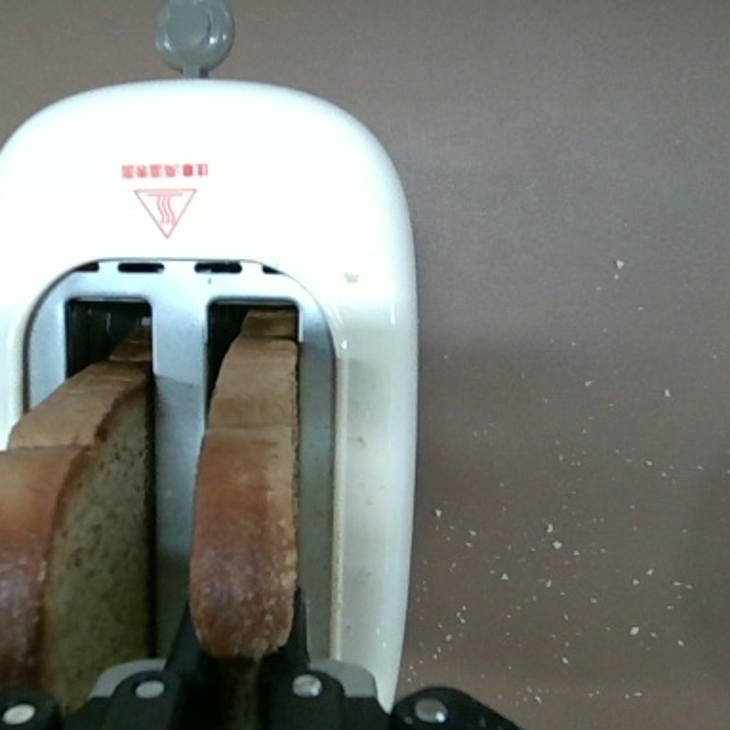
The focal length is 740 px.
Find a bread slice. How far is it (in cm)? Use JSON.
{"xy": [244, 504], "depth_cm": 13.3}
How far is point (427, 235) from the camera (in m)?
0.348
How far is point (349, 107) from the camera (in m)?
0.345
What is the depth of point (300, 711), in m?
0.110
